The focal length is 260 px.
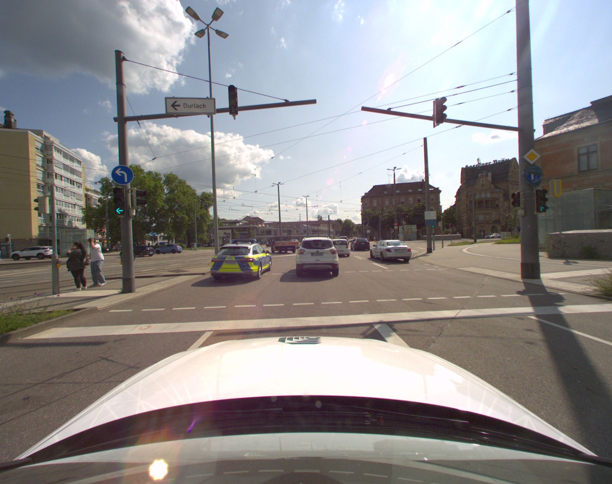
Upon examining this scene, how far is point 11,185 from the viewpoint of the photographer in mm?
44100

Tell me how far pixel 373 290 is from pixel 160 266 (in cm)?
1518

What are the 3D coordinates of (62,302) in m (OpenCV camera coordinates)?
(-6.55, 1.59, 6.70)

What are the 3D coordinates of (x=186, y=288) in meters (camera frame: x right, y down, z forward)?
(-3.93, 1.50, 8.31)

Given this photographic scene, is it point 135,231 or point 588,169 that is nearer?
point 588,169

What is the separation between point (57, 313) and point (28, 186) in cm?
6195

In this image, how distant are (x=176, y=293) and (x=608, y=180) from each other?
36.3 m

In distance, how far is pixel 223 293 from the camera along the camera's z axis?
7451 mm

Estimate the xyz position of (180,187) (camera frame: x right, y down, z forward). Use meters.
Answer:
(-33.08, -14.07, 65.91)

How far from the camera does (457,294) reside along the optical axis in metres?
7.18

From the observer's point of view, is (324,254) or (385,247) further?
(385,247)

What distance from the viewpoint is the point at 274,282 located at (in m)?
9.44

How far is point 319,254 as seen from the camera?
1029 centimetres

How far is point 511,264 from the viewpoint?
13.1 metres

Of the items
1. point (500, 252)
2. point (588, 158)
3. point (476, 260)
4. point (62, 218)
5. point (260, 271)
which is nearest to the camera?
point (260, 271)

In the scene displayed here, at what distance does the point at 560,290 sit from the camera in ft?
25.0

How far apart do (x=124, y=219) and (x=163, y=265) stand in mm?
54736

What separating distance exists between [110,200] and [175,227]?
16.1 meters

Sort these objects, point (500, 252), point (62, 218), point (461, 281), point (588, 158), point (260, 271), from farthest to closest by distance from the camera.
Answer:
1. point (62, 218)
2. point (588, 158)
3. point (500, 252)
4. point (260, 271)
5. point (461, 281)

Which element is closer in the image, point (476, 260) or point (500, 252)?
point (476, 260)

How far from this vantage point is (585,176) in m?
25.8

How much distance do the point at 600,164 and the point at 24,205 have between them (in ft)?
265

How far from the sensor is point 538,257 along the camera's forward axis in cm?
1516
